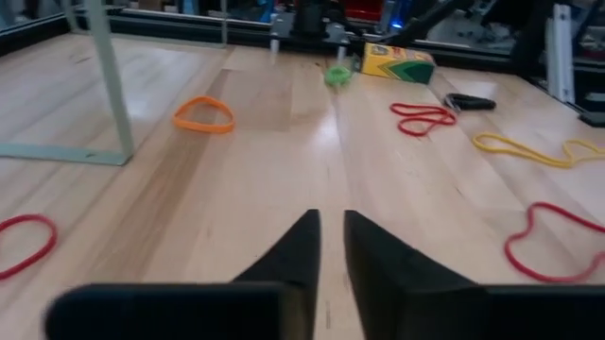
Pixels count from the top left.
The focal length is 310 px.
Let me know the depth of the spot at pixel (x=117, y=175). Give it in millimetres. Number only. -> 209
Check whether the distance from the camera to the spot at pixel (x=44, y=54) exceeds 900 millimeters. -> No
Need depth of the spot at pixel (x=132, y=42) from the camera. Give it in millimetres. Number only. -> 447
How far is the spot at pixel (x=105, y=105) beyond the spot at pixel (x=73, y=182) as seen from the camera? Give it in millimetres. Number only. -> 88
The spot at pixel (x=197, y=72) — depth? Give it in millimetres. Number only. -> 376
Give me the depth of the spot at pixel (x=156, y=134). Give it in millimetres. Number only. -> 255
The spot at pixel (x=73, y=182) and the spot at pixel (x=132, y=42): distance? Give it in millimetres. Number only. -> 334
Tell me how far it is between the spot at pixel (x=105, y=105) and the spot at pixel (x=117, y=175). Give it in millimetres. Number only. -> 118
